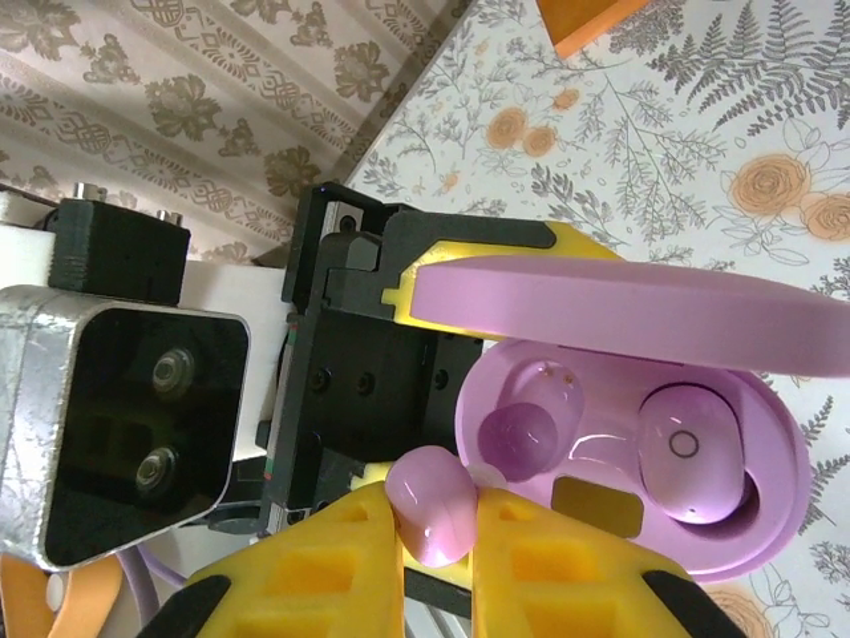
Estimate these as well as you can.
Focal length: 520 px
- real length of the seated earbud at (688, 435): 2.2 cm
